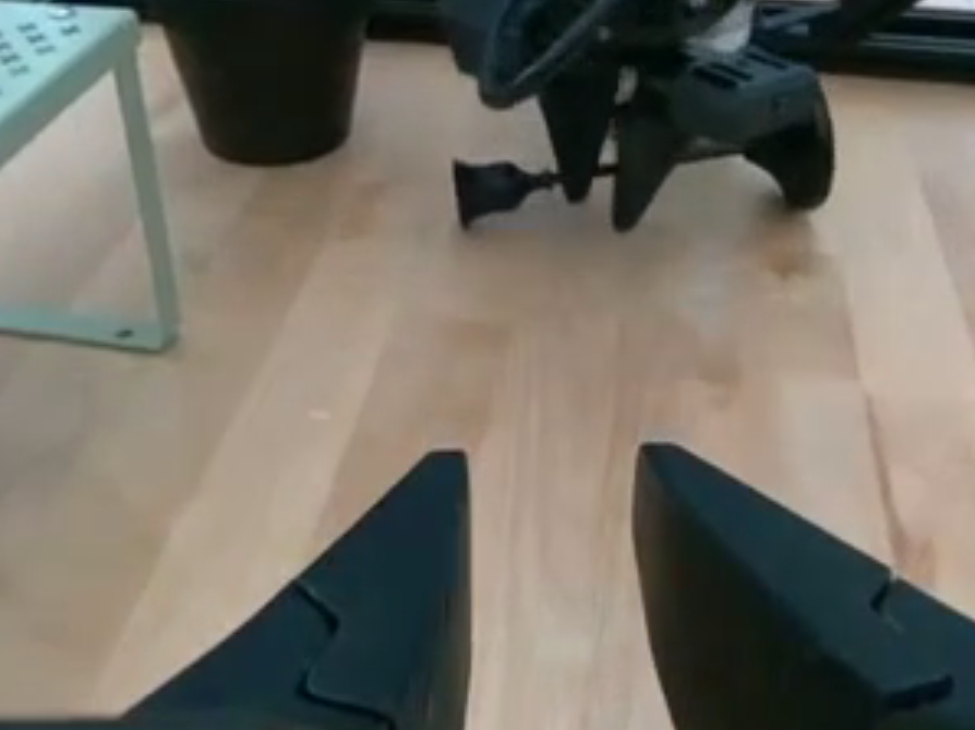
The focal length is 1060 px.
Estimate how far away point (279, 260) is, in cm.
48.3
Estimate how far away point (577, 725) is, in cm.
29.4
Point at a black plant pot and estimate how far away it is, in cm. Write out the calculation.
Location: (263, 40)
Endpoints: (168, 42), (361, 42)
Apparent size = 361 − 168 = 193 px
Real size ≈ 9.4 cm
Depth = focal length × real size ÷ apparent size = 1060 × 9.4 ÷ 193 = 51.6 cm
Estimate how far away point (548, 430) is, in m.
0.392
